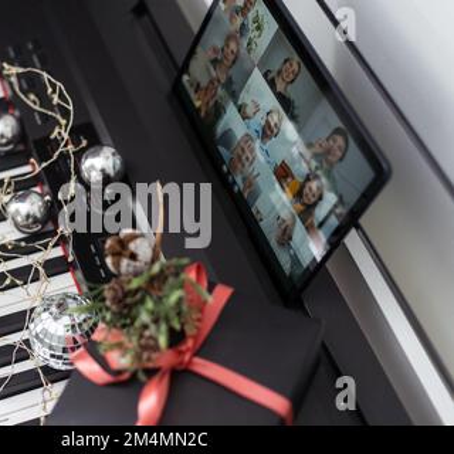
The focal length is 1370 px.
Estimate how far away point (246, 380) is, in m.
0.93
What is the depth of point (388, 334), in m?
1.01
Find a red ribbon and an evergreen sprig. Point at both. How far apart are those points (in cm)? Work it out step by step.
Red ribbon: at (185, 361), depth ≈ 94.3 cm
Evergreen sprig: at (146, 311), depth ≈ 91.5 cm
Offset across the image ≈ 4.5 cm
Depth offset = 94.3 − 91.5 = 2.8 cm
Distance = √(offset across the image² + depth offset²) = √(4.5² + 2.8²) = 5.3 cm
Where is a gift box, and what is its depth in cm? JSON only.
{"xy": [200, 397], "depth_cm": 94.0}
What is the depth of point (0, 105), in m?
1.25
